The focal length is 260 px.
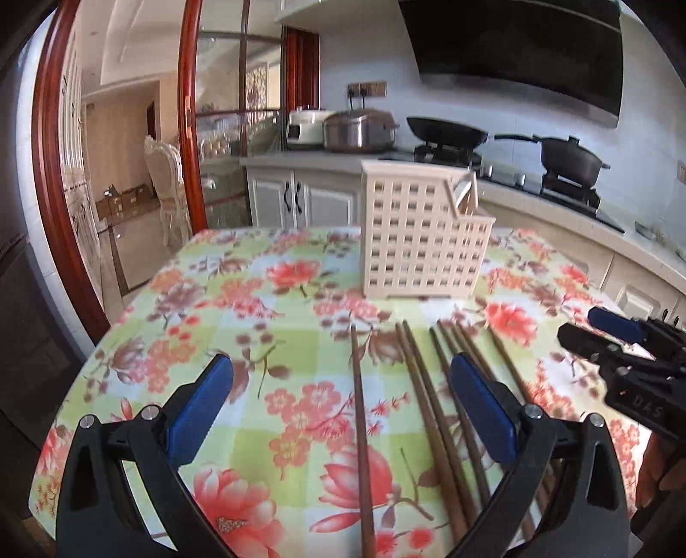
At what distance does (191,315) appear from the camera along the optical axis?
0.280 m

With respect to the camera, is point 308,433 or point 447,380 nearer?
point 308,433

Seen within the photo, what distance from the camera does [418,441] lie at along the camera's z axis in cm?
16.2

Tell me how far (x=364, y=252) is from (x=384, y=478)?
21.4 cm

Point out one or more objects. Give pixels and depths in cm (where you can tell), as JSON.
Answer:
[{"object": "pale utensil handle", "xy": [465, 191], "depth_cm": 29.1}, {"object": "chopsticks", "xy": [427, 412], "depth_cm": 18.2}, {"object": "black pot", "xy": [572, 156]}, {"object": "cream utensil basket", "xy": [418, 244], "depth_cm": 27.1}, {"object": "wok", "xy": [446, 133], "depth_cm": 72.4}, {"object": "steel rice cooker", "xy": [360, 128], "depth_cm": 96.7}]

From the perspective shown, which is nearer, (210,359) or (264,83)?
(210,359)

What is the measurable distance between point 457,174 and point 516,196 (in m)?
0.348

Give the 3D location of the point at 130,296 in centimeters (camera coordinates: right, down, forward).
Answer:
(-158.4, 10.6, 151.5)

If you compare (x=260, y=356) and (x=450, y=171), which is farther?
(x=450, y=171)

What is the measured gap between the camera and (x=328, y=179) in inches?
35.47

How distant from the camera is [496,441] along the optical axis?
62mm

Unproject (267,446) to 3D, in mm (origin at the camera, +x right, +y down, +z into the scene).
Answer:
(-54, 118, 159)

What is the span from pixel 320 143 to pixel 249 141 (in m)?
0.473

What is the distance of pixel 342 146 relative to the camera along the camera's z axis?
102.6 cm

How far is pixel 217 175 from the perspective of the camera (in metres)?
1.253

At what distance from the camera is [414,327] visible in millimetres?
269

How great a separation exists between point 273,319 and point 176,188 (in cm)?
217.0

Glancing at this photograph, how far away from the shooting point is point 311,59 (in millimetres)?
1221
